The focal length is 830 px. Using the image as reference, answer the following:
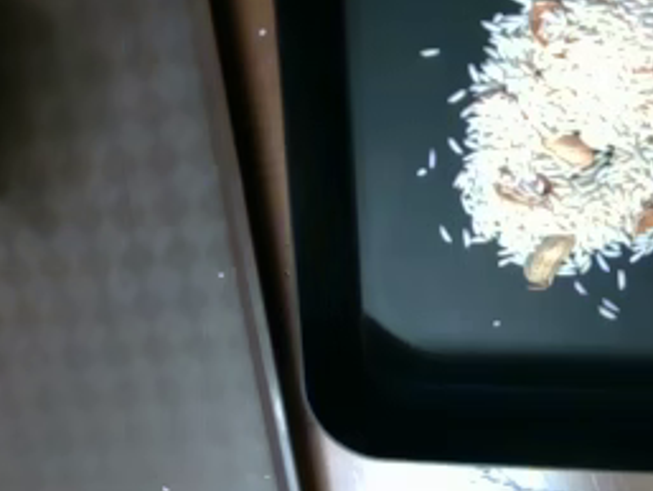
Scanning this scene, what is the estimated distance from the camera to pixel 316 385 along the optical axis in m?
0.28

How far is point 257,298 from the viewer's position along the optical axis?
30.1cm

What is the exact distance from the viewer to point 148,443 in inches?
13.27

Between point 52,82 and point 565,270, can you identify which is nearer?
point 565,270

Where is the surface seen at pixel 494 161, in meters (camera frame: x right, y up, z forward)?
(0.056, 0.028, 0.269)

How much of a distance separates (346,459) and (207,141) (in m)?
0.13

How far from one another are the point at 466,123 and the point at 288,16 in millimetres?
67

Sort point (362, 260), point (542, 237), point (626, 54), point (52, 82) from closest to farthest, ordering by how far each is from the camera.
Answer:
point (626, 54) < point (542, 237) < point (362, 260) < point (52, 82)

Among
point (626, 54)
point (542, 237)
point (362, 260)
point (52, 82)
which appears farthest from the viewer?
point (52, 82)

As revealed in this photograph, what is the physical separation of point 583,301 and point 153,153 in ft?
0.53

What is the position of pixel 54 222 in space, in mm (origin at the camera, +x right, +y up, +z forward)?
(-101, 8, 327)

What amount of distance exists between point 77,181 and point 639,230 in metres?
0.20

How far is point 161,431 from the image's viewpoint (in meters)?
0.33

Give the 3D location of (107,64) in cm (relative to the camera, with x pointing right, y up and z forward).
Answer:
(-7.6, 6.3, 30.6)

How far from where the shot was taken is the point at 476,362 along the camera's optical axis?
0.29 meters

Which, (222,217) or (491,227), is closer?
(491,227)

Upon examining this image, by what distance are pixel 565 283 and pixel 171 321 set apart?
0.485ft

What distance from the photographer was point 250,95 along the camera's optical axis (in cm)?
29.5

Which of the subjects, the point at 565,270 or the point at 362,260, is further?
the point at 362,260

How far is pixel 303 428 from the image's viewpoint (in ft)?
1.04

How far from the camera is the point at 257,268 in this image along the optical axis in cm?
30.1

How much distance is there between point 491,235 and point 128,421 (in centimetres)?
16.4

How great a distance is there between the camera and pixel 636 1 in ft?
0.79
